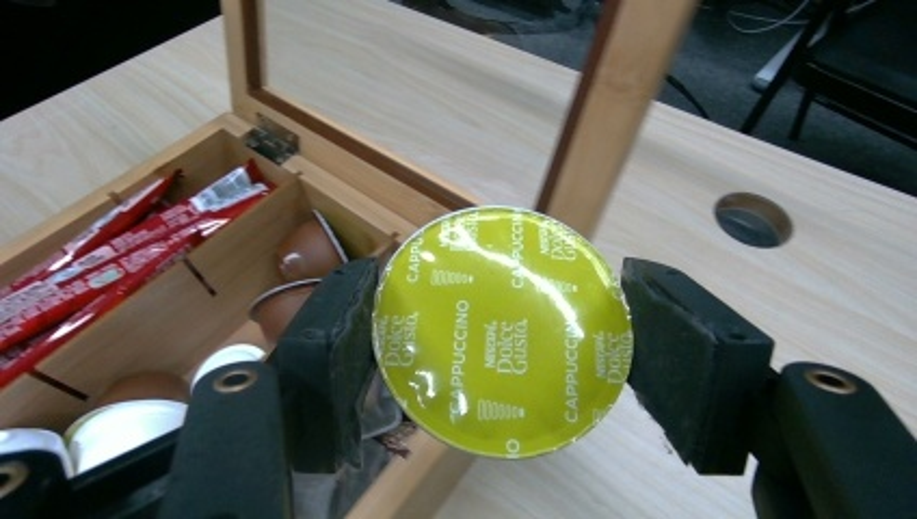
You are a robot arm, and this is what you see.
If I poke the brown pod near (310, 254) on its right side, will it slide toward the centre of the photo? no
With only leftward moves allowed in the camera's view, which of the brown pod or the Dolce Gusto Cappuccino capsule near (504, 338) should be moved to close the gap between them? the Dolce Gusto Cappuccino capsule
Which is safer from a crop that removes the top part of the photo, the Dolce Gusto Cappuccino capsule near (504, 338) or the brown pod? the Dolce Gusto Cappuccino capsule
